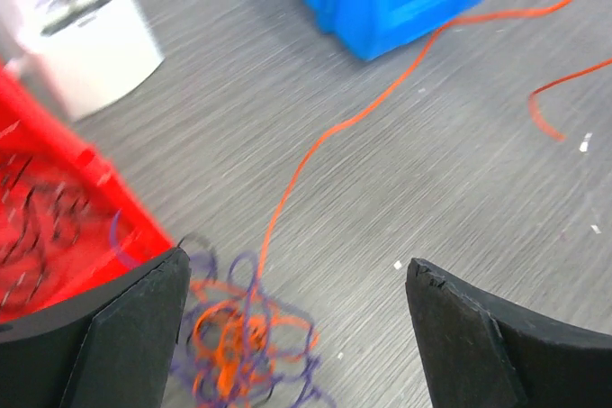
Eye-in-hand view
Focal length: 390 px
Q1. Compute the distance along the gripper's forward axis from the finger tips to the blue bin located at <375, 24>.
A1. 9.2 in.

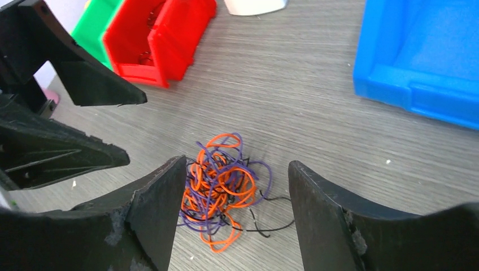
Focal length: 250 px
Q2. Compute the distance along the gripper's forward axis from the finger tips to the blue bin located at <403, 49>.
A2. 5.0 in.

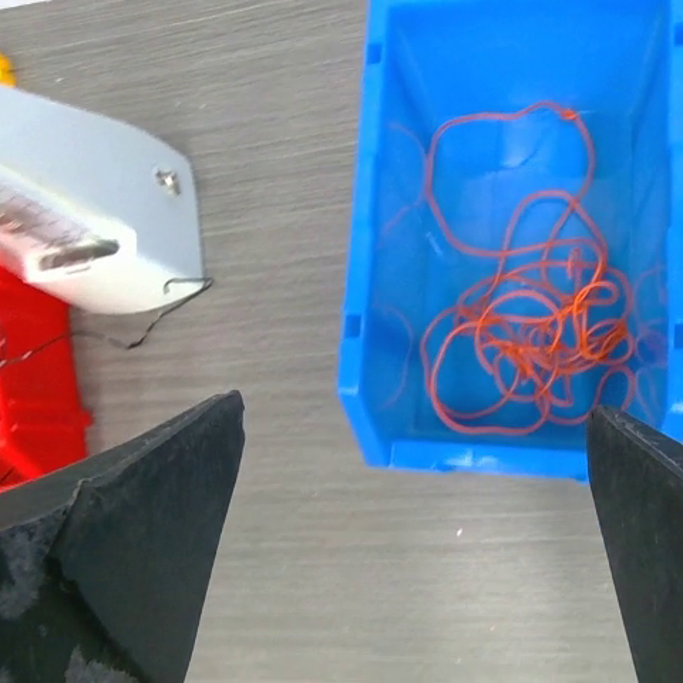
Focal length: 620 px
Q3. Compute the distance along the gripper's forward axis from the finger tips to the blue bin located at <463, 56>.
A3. 9.9 in.

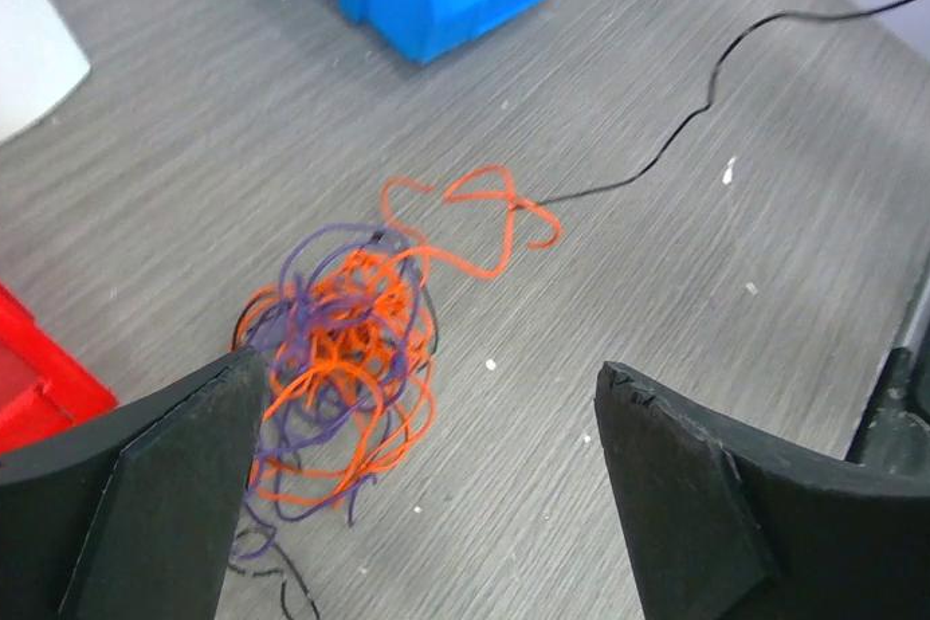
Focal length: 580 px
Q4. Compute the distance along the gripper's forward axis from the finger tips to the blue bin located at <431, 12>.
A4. 9.1 in.

